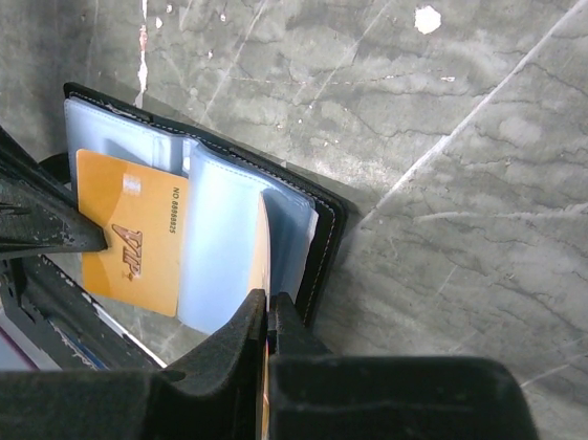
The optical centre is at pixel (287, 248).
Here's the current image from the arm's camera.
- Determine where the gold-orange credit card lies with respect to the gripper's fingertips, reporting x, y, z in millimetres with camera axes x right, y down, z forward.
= (-67, -39, 43)
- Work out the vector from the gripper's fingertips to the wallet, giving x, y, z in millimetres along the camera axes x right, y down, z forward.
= (-21, -46, 15)
